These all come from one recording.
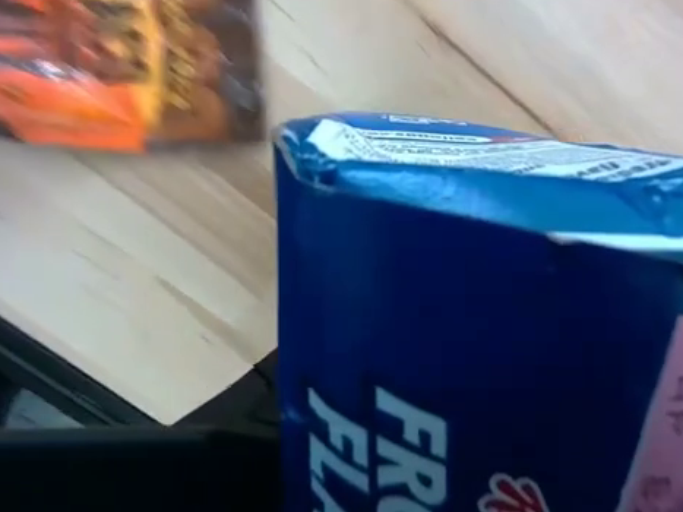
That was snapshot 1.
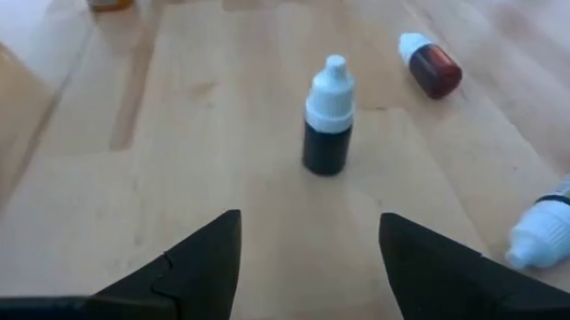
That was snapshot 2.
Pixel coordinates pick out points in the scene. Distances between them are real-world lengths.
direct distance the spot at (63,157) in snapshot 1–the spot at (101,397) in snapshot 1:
9.5cm
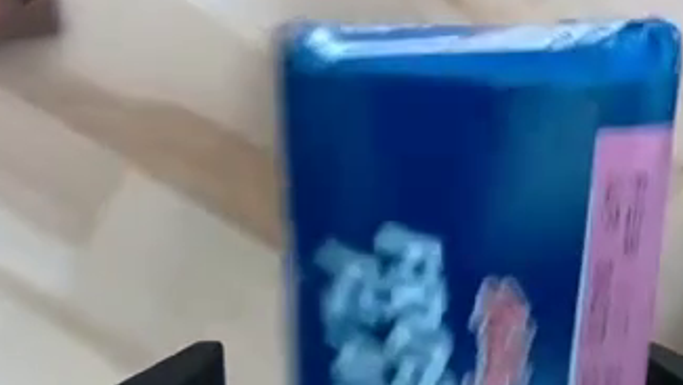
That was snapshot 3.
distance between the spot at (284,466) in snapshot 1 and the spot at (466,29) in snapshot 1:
14.4cm
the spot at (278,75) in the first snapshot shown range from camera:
16.0cm
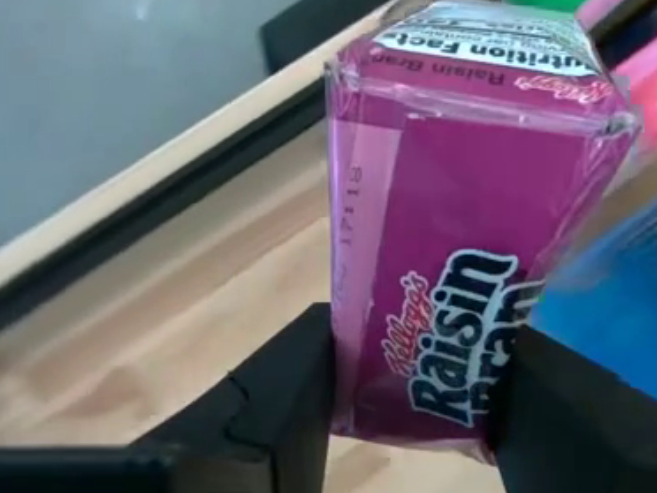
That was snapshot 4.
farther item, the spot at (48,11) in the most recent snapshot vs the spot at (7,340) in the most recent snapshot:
The spot at (48,11) in the most recent snapshot
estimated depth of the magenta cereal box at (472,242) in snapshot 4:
7.5cm
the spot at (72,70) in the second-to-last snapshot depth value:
17.9cm
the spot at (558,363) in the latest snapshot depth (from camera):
7.9cm
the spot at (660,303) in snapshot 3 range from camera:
20.3cm
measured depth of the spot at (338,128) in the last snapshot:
7.4cm
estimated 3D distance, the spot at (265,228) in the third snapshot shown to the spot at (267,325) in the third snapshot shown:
2.9cm
